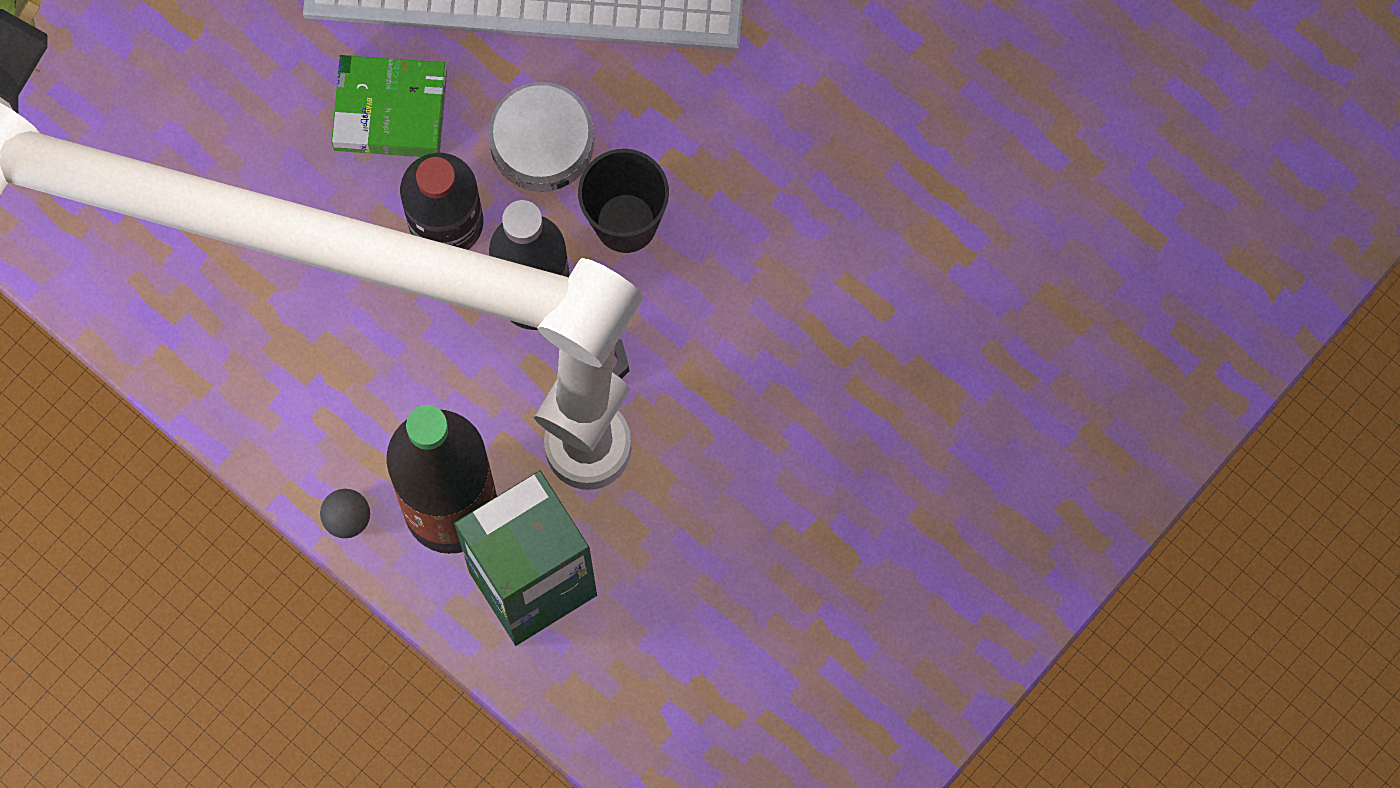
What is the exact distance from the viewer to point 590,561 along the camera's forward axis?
3523 mm

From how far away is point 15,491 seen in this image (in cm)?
435.3

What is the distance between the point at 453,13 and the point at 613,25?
0.431 ft

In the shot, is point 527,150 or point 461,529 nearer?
point 461,529

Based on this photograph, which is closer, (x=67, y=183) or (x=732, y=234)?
(x=67, y=183)

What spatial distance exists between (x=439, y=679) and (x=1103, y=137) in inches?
36.68

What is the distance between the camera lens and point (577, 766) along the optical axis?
363.6cm

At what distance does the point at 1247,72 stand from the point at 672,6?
0.473 metres

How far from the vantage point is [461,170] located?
3636mm

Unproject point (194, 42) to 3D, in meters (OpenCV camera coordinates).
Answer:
(-0.414, -0.288, 3.774)

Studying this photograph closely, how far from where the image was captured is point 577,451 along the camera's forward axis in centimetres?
361.4

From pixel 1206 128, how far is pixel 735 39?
39.1 cm

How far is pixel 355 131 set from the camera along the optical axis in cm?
372.7

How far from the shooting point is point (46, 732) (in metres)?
4.301

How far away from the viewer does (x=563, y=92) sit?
372.5cm

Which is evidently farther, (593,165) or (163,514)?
(163,514)

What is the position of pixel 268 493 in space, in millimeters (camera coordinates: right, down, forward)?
(-346, 80, 3688)
